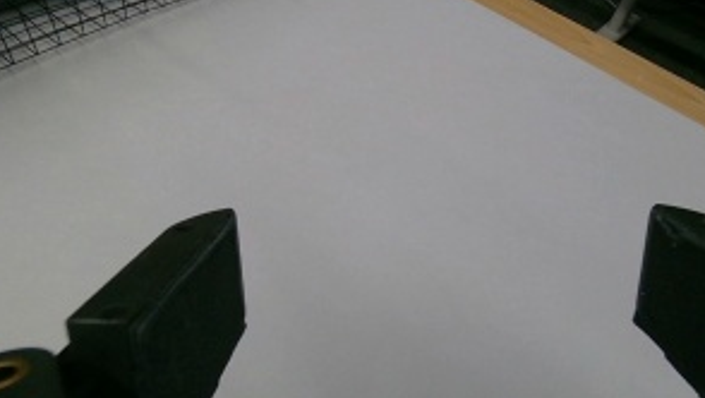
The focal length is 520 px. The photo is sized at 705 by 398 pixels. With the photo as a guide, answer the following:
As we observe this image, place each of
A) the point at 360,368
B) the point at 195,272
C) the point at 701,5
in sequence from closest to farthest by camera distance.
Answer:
the point at 195,272 → the point at 360,368 → the point at 701,5

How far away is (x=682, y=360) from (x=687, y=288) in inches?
0.49

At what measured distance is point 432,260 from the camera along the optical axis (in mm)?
241

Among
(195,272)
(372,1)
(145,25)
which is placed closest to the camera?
(195,272)

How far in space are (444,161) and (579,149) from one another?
83 mm

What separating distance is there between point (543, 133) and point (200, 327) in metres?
0.264

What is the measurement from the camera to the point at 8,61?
0.297 m

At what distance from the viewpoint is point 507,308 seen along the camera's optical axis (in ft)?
0.749

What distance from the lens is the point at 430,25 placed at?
356mm

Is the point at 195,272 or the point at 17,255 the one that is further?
the point at 17,255

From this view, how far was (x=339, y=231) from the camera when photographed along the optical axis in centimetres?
24.7

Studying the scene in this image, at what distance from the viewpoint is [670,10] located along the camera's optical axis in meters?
1.653

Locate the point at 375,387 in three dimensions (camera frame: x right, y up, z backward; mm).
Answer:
(9, -73, -203)

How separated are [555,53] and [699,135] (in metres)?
0.106

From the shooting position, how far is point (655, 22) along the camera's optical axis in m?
1.598

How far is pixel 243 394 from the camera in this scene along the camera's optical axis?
7.81 inches

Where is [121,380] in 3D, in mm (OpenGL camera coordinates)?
(-28, -22, -66)

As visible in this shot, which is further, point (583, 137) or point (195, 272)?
point (583, 137)

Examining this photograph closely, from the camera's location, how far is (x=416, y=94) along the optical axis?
31.0 centimetres

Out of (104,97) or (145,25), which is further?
(145,25)

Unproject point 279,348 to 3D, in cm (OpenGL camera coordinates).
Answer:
(-2.8, -6.0, -21.0)

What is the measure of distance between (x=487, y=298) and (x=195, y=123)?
17.3cm

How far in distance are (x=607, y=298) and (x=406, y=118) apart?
14.3 centimetres
